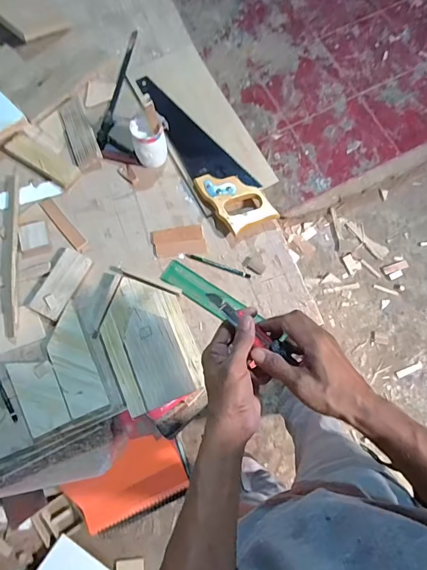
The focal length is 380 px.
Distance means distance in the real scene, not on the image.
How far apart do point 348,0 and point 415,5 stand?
0.950 ft

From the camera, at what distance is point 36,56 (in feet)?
2.68

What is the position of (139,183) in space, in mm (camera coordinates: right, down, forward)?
(-146, -201, 758)

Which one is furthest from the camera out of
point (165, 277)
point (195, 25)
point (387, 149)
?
point (195, 25)

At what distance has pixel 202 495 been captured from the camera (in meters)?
0.37

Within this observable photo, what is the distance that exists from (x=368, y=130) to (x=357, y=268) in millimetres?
534

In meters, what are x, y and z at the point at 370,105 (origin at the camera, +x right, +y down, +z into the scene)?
(0.614, -0.703, 1.494)

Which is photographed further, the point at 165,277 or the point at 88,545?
the point at 88,545

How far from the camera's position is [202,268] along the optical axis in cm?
72.0

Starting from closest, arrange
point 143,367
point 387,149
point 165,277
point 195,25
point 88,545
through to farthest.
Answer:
1. point 143,367
2. point 165,277
3. point 88,545
4. point 387,149
5. point 195,25

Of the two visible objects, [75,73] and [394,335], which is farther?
[394,335]

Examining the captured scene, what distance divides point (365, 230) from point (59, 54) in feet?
3.81

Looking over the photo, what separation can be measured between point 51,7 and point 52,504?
1.42 metres

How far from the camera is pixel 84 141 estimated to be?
0.76 m

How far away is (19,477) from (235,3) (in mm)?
1895

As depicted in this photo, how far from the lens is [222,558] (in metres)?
0.35

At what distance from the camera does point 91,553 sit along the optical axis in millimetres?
1248

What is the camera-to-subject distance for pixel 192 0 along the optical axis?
5.467 feet

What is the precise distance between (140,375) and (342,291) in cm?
100.1

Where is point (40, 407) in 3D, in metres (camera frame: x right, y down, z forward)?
(-0.289, 0.205, 0.640)

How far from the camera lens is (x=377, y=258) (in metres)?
1.45

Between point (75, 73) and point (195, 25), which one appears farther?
point (195, 25)

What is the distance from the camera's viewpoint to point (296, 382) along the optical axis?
38.9 cm
